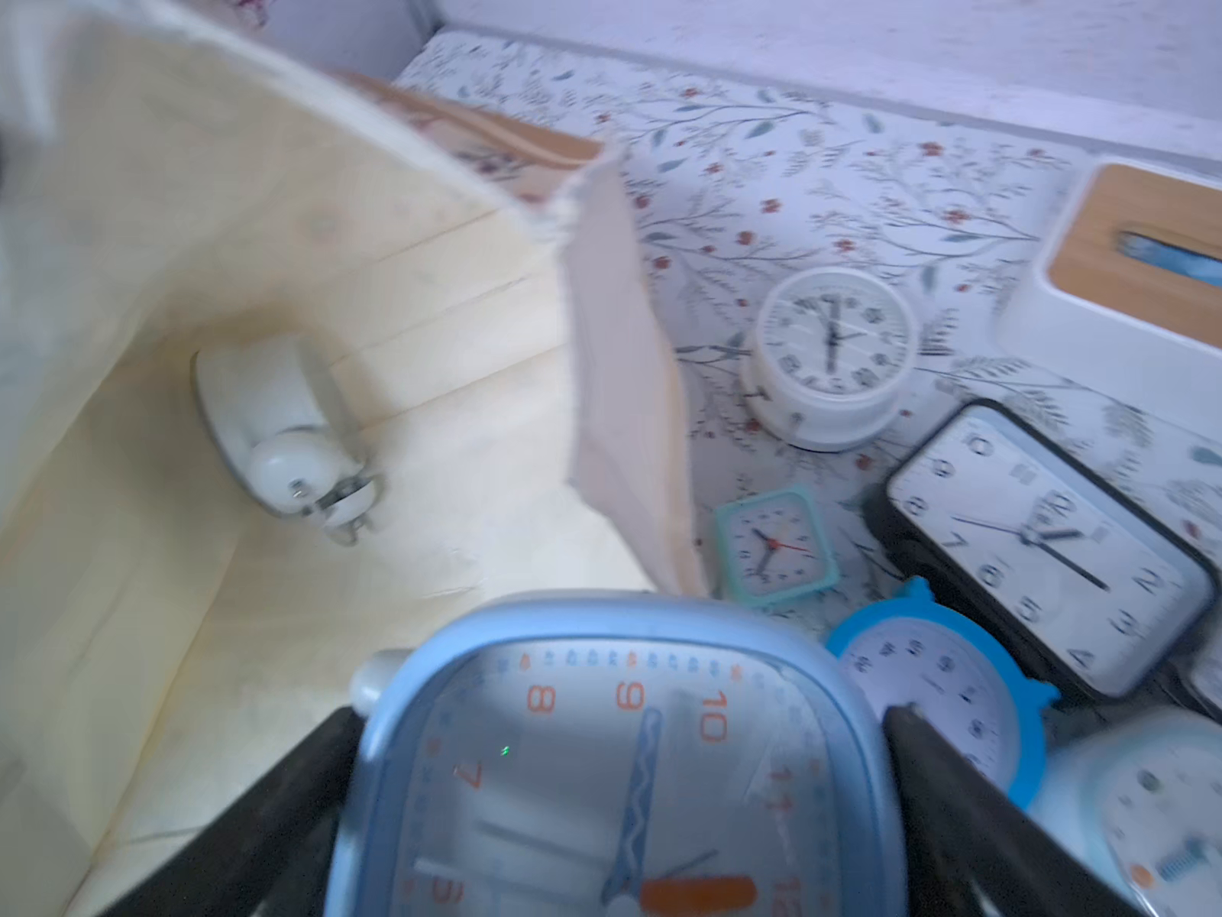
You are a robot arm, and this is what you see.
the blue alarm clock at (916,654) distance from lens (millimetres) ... 274
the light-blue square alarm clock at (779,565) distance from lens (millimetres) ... 311
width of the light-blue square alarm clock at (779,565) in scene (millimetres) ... 65
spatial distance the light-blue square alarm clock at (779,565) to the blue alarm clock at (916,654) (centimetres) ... 8.1
